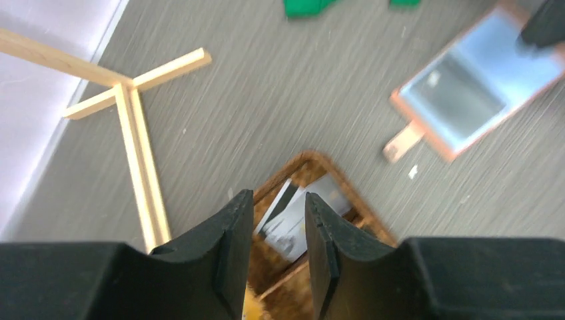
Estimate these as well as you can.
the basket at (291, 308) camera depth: 0.356 metres
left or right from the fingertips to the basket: right
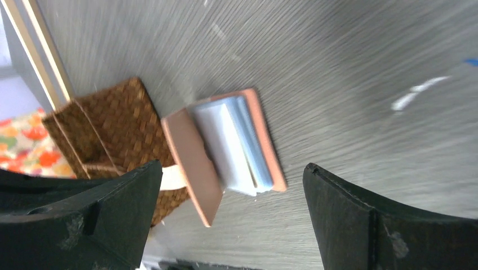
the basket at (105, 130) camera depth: 0.277 metres
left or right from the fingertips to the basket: left
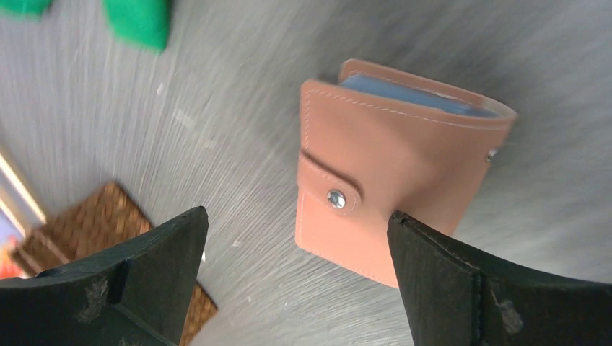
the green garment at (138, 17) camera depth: 0.162 metres
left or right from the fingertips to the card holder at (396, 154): right
